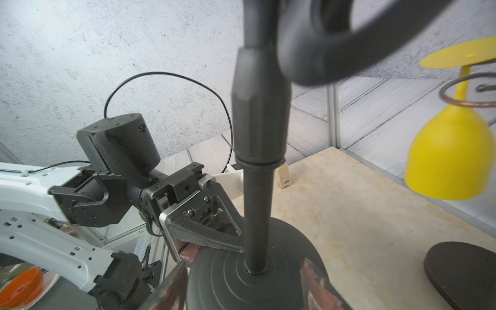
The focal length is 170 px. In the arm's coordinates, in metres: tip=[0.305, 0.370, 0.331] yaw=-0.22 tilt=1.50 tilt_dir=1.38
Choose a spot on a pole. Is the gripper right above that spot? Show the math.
Pole: at (255, 214)
Going straight down, the gripper lands at: (262, 299)
Offset right in the image: about 0.012 m (measured parallel to the ground, though from here the point appears left of the landing spot)
Offset up in the image: about 0.012 m
Image right, in the arm's axes = (cos(yaw), sin(yaw)) = (cos(-0.22), sin(-0.22)) = (0.976, -0.218)
Image up, in the arm's axes = (-sin(yaw), cos(yaw)) = (0.218, 0.976)
Move = offset right * image right + offset up * image up = 0.012 * (0.976, -0.218) + 0.012 * (0.218, 0.976) = (0.014, 0.009) m
New position = tip + move = (0.305, 0.370) + (0.014, 0.009) = (0.319, 0.379) m
Distance to move = sqrt(0.014^2 + 0.009^2) = 0.017 m
Lined up (within 0.02 m)? 0.017 < 0.02, so yes
